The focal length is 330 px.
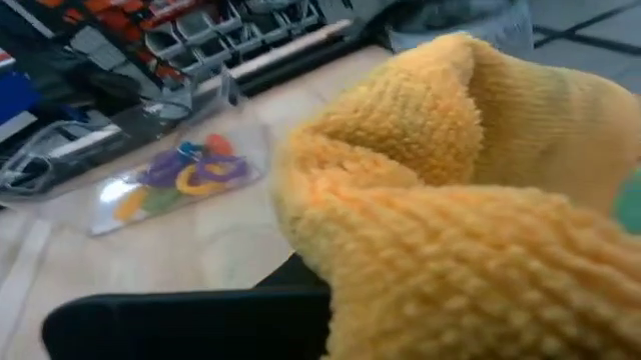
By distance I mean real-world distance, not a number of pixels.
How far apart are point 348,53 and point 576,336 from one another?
18.91 inches

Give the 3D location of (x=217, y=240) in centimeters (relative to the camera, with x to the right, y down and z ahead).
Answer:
(-9.4, 5.5, 29.8)

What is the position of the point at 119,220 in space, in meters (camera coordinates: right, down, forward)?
(-0.245, 0.049, 0.394)

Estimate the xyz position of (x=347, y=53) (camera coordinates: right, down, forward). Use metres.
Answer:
(0.038, -0.184, 0.472)

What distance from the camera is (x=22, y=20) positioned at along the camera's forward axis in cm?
39.5

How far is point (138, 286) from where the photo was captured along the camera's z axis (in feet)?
0.970

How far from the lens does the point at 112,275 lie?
32.2 centimetres

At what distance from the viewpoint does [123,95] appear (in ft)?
1.545

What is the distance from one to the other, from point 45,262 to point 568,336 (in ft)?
1.711

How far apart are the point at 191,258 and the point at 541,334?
300mm

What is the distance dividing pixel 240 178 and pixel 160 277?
0.122 m

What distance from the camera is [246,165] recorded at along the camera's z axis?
35.5cm

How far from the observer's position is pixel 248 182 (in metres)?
0.343

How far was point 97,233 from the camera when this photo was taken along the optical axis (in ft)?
1.304

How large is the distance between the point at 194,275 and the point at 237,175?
4.57 inches

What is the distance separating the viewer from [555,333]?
34 mm

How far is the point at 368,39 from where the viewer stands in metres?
0.470
